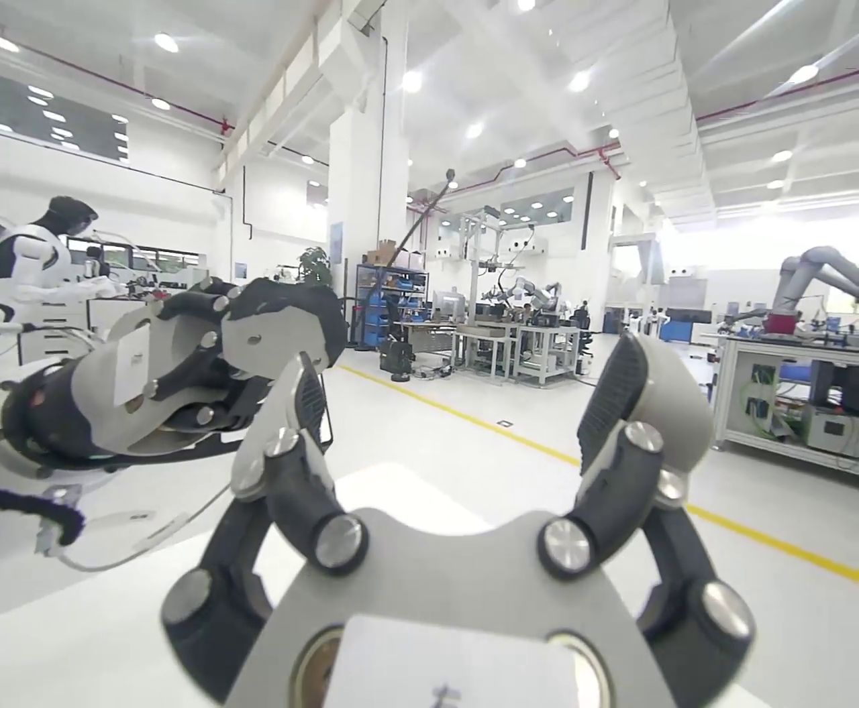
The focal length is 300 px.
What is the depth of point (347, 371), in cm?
407.1
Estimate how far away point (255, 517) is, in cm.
7.1
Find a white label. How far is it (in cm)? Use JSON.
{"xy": [389, 662], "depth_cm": 4.3}
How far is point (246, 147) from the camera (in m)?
6.10
